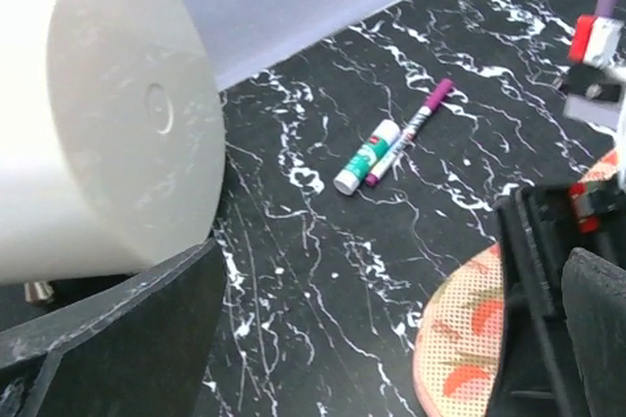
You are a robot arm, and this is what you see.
Prompt: Would a leftward sideways sweep of the gripper, in the camera's view, be the direction that could clip the plain cream cylinder at (36, 124)?
Response: yes

Prompt: Would the plain cream cylinder at (36, 124) be in the half of this photo touching the neighbouring image if the neighbour went on the left?
Response: yes

